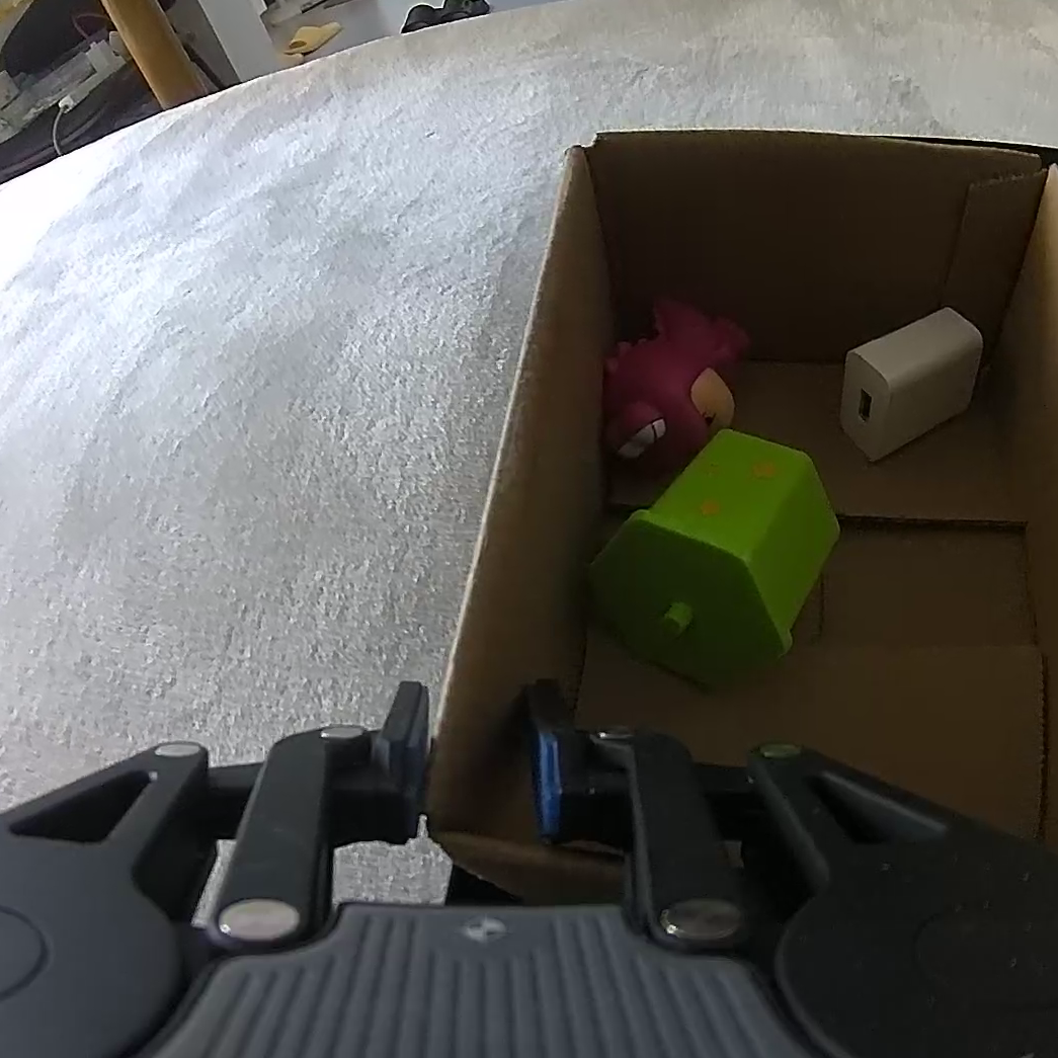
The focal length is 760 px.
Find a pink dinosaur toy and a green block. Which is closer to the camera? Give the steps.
Pink dinosaur toy: pixel (668, 392), depth: about 20.7 cm
Green block: pixel (714, 574), depth: about 16.6 cm
Comparison: 16.6 < 20.7
Closer: green block
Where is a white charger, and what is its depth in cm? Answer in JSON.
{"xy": [911, 382], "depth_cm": 19.0}
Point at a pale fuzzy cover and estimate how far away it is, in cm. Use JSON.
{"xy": [137, 402], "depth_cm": 36.9}
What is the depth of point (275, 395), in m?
0.33
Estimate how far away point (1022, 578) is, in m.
0.18
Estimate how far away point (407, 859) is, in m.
0.20
